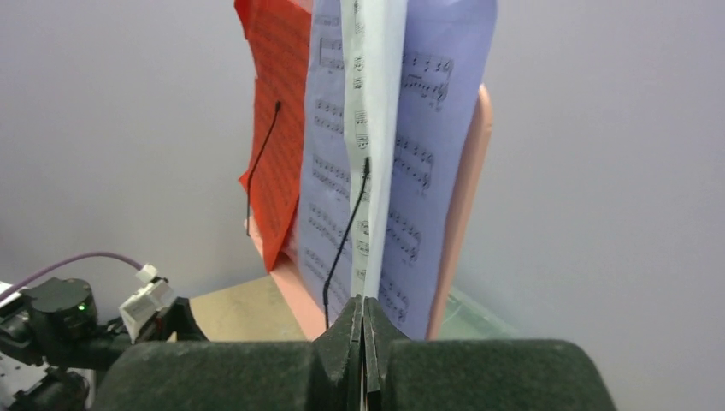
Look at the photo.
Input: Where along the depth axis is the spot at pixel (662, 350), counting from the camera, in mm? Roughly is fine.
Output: Maybe 543 millimetres.
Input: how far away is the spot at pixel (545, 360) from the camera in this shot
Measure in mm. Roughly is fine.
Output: It's 32 millimetres away.
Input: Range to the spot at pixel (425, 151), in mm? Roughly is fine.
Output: I'd estimate 228 millimetres.
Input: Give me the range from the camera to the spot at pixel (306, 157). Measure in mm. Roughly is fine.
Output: 371 millimetres.
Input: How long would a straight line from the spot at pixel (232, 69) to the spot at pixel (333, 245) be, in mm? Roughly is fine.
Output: Straight line: 660 millimetres.
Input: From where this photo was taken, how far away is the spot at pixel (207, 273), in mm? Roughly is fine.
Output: It's about 1027 millimetres away.
